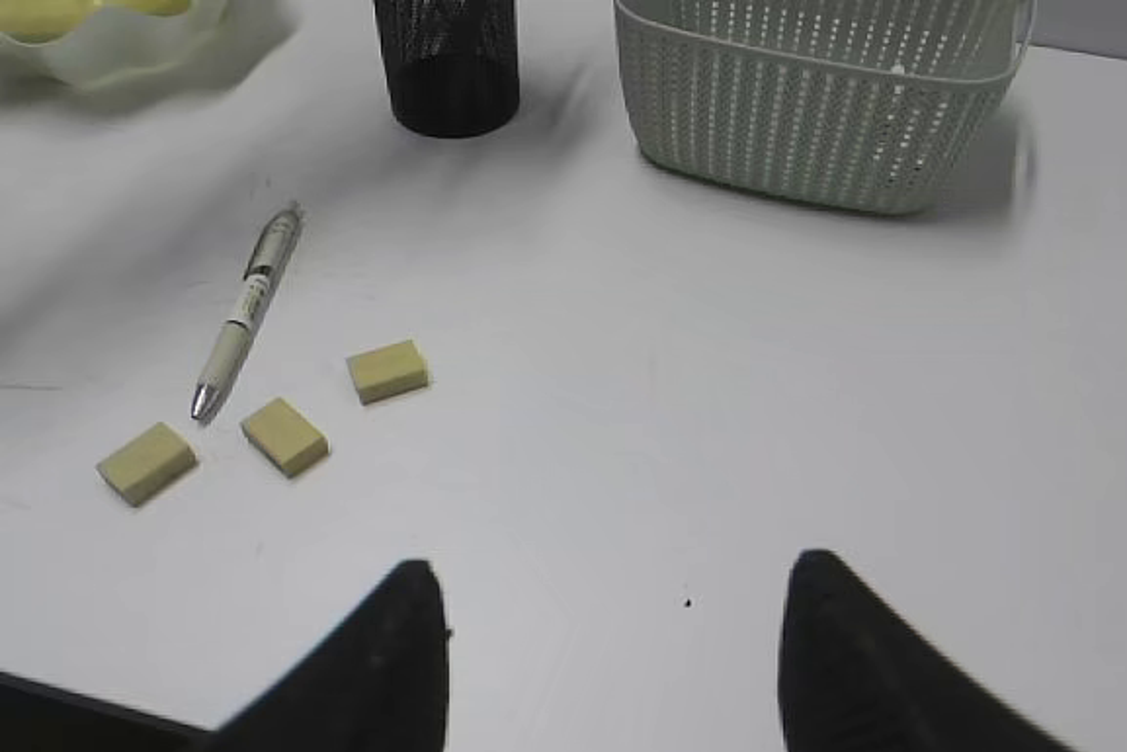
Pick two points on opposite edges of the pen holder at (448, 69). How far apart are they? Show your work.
Physical size ≈ 7.2 cm
Edge pixels: (385, 69), (518, 69)
Apparent size = 518 - 385 = 133 px
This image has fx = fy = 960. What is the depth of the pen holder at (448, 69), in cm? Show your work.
Depth = focal length · physical size / apparent size = 960 · 7.2 / 133 = 52.0 cm
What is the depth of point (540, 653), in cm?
34.9
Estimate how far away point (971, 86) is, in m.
0.43
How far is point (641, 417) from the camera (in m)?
0.42
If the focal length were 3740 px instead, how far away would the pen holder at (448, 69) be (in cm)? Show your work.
Depth = focal length · physical size / apparent size = 3740 · 7.2 / 133 = 202.5 cm
